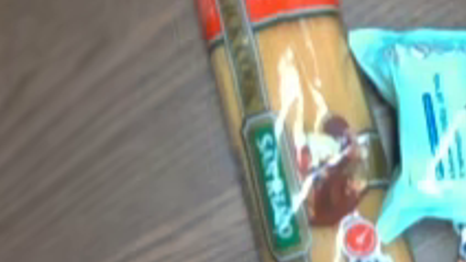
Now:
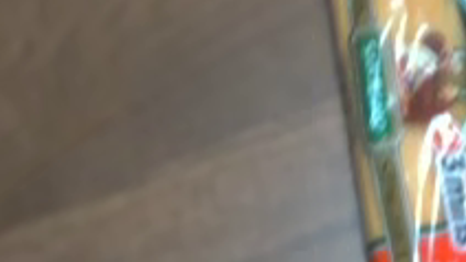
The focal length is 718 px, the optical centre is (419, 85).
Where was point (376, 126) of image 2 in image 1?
[282, 234]
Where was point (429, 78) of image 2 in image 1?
[334, 171]
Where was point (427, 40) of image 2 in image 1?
[327, 127]
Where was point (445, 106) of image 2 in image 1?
[354, 203]
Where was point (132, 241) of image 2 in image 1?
out of view
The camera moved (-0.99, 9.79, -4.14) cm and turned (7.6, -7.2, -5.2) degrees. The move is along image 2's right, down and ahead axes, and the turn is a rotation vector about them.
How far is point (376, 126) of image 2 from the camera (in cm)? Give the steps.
Match in image 1: (282, 234)
Lens distortion: small
Without the rotation = (282, 234) rotated by (-7.6, 7.2, 5.2) degrees = (353, 324)
Disparity in y = 324 - 126 = 198 px
Pixels from centre = 324 - 85 = 239 px
Depth = (focal length · move down - pixels from centre · move ahead) / disparity = (718 · 9.79 - 239 · (-4.14)) / 198 = (7029.22 - (-989.46)) / 198 = 8018.68 / 198 = 40.5 cm
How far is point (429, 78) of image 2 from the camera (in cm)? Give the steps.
Match in image 1: (334, 171)
Lens distortion: small
Without the rotation = (334, 171) rotated by (-7.6, 7.2, 5.2) degrees = (412, 265)
Disparity in y = 265 - 78 = 187 px
Pixels from centre = 265 - 85 = 180 px
Depth = (focal length · move down - pixels from centre · move ahead) / disparity = (718 · 9.79 - 180 · (-4.14)) / 187 = (7029.22 - (-745.2)) / 187 = 7774.42 / 187 = 41.6 cm
